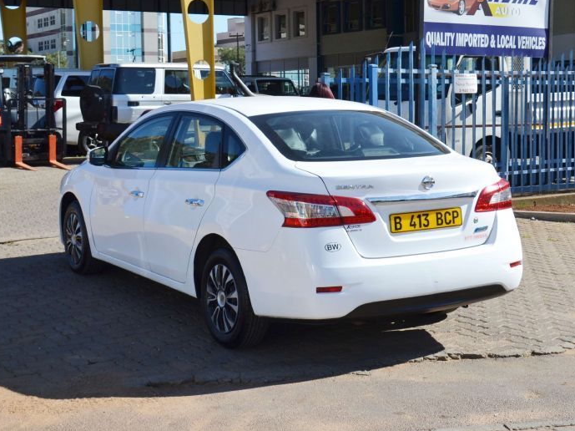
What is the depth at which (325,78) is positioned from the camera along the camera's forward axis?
12262mm

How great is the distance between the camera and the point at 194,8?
51689 mm

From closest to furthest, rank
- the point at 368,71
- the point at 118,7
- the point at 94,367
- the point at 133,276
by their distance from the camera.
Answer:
1. the point at 94,367
2. the point at 133,276
3. the point at 368,71
4. the point at 118,7

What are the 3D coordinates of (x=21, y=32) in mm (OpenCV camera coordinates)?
(-10854, -7470, 37878)

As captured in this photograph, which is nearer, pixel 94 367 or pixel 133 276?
pixel 94 367

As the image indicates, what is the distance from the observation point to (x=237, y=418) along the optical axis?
16.0 ft

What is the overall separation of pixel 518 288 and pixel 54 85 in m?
14.9

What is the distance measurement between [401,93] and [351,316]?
23.5 feet

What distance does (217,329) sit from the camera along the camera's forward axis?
6.13 meters

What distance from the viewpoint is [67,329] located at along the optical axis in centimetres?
667

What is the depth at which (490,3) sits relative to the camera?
44.9ft

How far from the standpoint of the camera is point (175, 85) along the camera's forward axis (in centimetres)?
1933

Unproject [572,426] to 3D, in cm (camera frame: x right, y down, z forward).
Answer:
(143, 106, 464)

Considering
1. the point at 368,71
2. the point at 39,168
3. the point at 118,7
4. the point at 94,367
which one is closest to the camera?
the point at 94,367

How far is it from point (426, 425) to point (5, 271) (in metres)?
5.31

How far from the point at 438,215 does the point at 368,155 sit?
66 centimetres

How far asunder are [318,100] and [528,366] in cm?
243

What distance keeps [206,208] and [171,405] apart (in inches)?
57.5

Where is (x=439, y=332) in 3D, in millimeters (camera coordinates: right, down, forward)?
(1067, 817, 6507)

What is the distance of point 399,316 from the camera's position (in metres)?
5.58

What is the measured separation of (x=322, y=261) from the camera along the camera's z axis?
17.4ft

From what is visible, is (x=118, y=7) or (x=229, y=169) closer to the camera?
(x=229, y=169)
